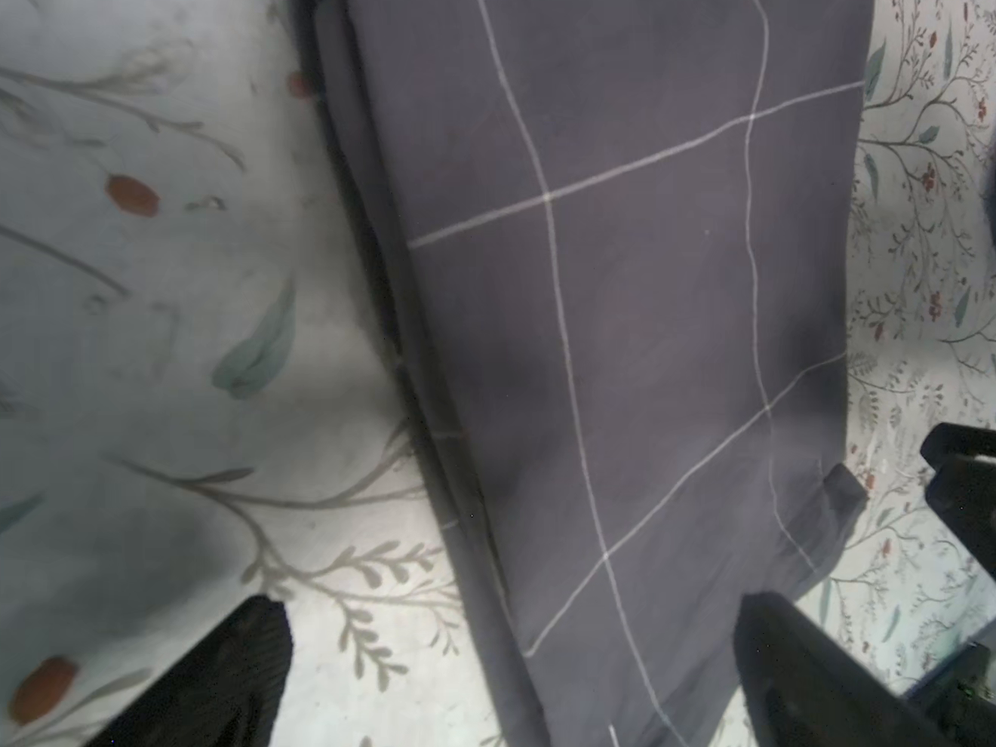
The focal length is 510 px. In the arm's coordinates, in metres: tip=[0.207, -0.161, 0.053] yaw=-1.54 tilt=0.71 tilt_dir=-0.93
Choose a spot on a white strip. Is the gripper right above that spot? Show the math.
White strip: pixel (485, 217)
Where the gripper would land: (417, 535)
Offset right in the picture ≈ 0.005 m
Offset up in the picture ≈ 0.071 m
Picture right, in the arm's axes = (cos(yaw), sin(yaw)) = (cos(-1.54), sin(-1.54)) = (0.031, -1.000)
Picture up, in the arm's axes = (-sin(yaw), cos(yaw)) = (1.000, 0.031)
Move = offset right × picture right + offset up × picture up = 0.005 × (0.031, -1.000) + 0.071 × (1.000, 0.031) = (0.071, -0.003) m
New position = tip + move = (0.207, -0.161) + (0.071, -0.003) = (0.278, -0.164) m
Distance to move = √(0.071² + (-0.003)²) = 0.071 m
Lined up (within 0.02 m)? 0.071 ≥ 0.02, so no
